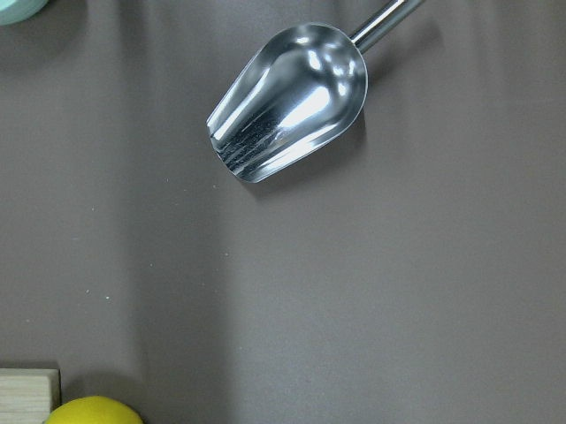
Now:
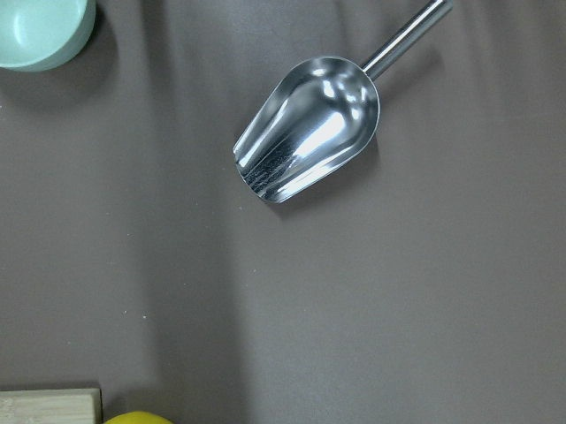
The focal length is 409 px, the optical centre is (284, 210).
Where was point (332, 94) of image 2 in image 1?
[318, 66]
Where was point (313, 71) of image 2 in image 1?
[298, 40]
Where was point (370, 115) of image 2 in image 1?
[357, 91]
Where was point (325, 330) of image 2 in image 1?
[298, 320]
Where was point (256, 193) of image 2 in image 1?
[232, 171]
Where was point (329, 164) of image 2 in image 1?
[311, 143]
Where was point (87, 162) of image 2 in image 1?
[50, 129]
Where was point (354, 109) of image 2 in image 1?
[341, 84]
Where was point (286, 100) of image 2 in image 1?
[268, 69]
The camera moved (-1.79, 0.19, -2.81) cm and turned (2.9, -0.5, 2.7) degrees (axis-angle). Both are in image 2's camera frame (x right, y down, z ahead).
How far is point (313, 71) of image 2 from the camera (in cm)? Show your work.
Match in image 1: (298, 40)
Lens distortion: small
Corrected for the turn = (298, 40) rotated by (-2.9, 0.5, -2.7) degrees = (294, 63)
Parallax in x = 294 − 313 = -19 px
Pixels from centre = 294 − 284 = 10 px
Depth = (focal length × move right − pixels from centre × move ahead) ÷ parallax = (409 × (-1.79) − 10 × (-2.81)) ÷ (-19) = (-732.11 − (-28.1)) ÷ (-19) = -704.01 ÷ (-19) = 37.1 cm
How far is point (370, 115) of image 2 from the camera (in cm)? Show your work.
Match in image 1: (357, 91)
Lens distortion: small
Corrected for the turn = (357, 91) rotated by (-2.9, 0.5, -2.7) degrees = (355, 110)
Parallax in x = 355 − 370 = -15 px
Pixels from centre = 355 − 284 = 71 px
Depth = (focal length × move right − pixels from centre × move ahead) ÷ parallax = (409 × (-1.79) − 71 × (-2.81)) ÷ (-15) = (-732.11 − (-199.51)) ÷ (-15) = -532.6 ÷ (-15) = 35.5 cm
